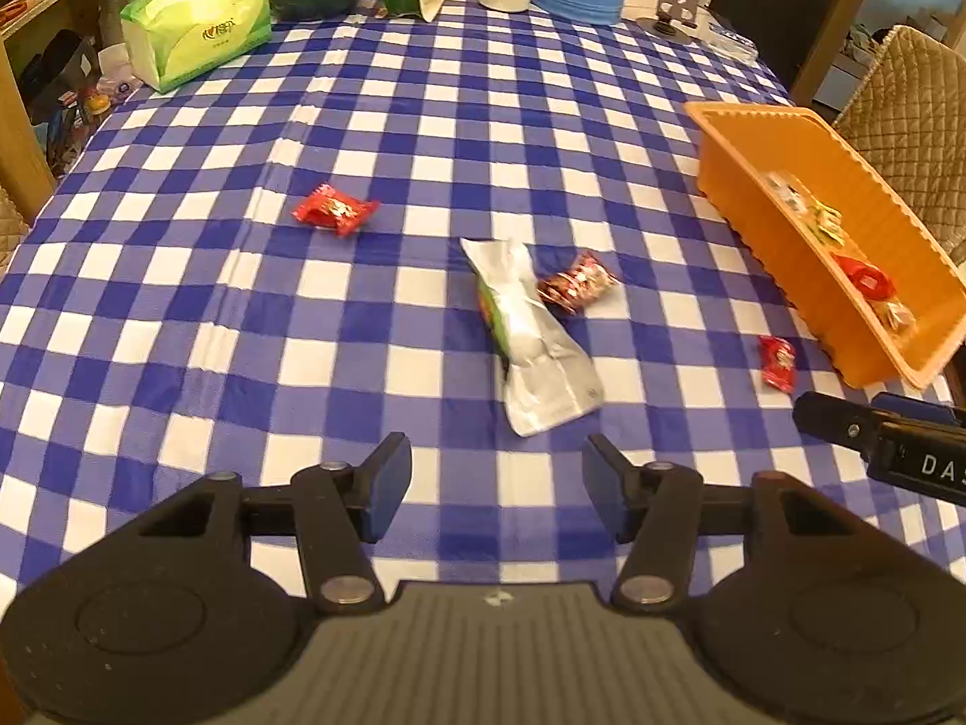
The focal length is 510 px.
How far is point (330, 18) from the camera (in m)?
0.49
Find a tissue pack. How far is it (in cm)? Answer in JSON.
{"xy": [195, 27], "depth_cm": 35.5}
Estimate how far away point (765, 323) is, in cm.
32.8
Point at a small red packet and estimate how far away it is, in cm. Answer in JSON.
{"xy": [779, 362], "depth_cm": 28.9}
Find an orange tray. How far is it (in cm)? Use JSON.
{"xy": [770, 207], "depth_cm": 32.5}
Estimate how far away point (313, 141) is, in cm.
35.6
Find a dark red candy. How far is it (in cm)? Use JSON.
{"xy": [574, 284], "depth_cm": 29.5}
